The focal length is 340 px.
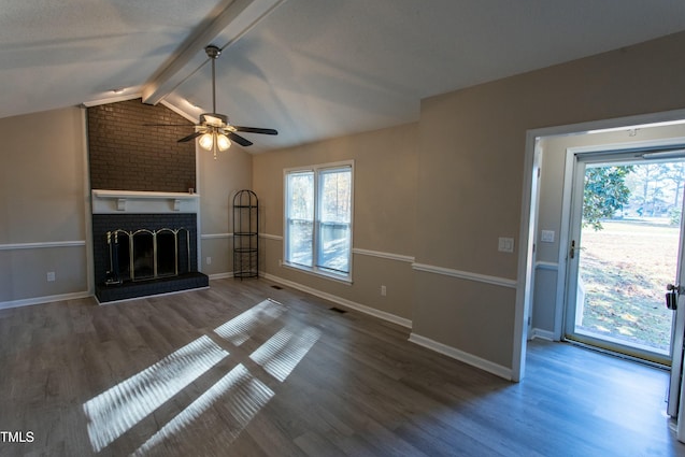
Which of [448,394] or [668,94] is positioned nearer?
[668,94]

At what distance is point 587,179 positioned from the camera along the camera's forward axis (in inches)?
140

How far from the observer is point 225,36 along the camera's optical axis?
290cm

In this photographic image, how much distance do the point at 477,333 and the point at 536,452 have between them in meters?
1.12

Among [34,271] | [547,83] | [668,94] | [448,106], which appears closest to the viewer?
[668,94]

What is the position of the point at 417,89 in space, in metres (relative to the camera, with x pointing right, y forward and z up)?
(0.73, 3.26, 1.35)

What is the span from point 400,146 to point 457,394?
2.68 meters

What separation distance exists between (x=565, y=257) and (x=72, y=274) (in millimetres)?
6566

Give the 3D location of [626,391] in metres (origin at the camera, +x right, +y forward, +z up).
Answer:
(2.29, 2.70, -1.32)

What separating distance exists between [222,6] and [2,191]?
13.4 feet

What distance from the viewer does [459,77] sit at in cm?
296

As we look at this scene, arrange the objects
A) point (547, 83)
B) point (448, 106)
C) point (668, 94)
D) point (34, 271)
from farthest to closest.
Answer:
point (34, 271), point (448, 106), point (547, 83), point (668, 94)

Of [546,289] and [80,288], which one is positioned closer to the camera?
[546,289]

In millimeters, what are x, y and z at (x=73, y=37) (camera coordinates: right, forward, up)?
(-1990, 2484, 1418)

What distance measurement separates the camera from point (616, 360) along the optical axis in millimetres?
3230

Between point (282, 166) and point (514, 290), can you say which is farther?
point (282, 166)

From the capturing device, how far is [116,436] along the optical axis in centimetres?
212

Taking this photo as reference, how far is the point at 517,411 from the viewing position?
8.00ft

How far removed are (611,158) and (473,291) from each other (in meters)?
1.99

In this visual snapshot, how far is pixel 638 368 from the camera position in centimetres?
309

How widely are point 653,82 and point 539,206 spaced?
175cm

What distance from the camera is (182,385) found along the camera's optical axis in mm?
2715

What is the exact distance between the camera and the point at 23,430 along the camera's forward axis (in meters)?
2.16
